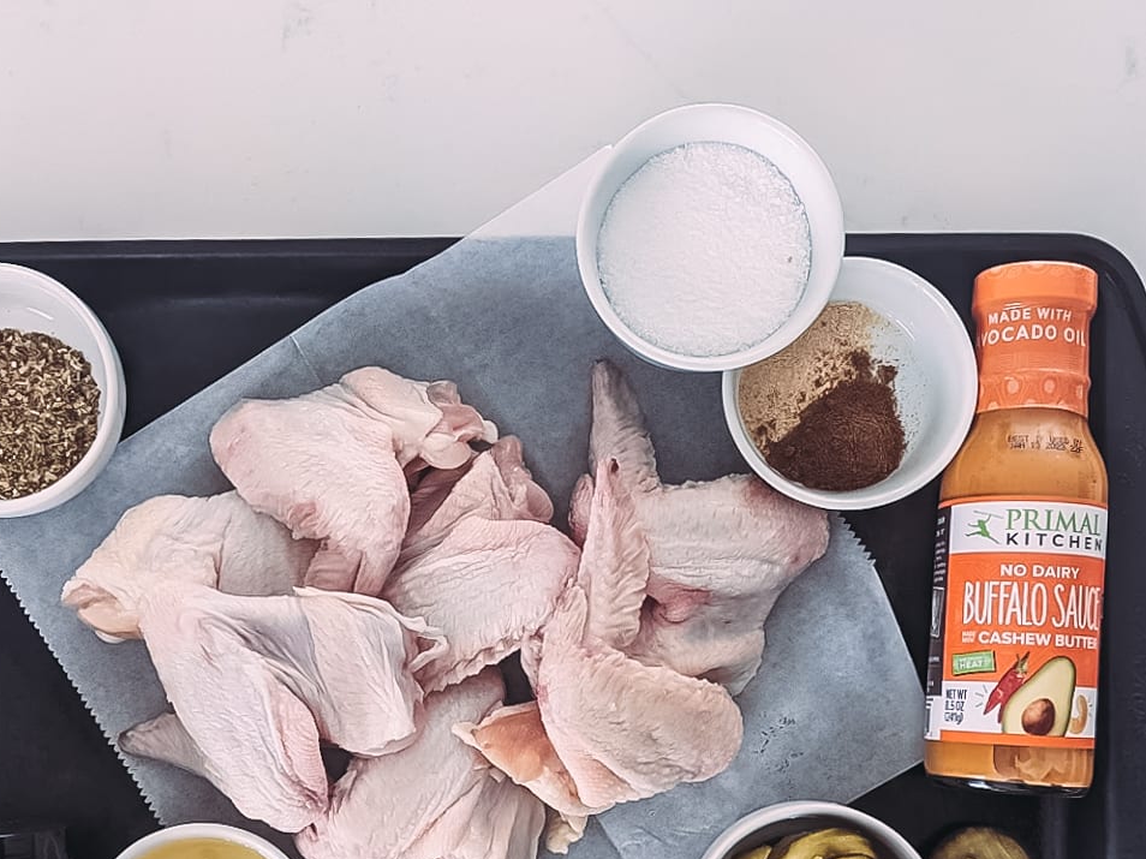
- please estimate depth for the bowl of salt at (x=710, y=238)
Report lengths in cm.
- 51.6 cm
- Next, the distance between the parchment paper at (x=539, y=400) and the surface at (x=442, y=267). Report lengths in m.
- 0.054 m
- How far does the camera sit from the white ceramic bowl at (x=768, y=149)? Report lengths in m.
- 0.517 m
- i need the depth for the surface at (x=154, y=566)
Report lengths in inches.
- 20.3 in
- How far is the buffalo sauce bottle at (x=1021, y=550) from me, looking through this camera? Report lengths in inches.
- 19.9 in
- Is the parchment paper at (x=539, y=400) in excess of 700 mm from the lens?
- No
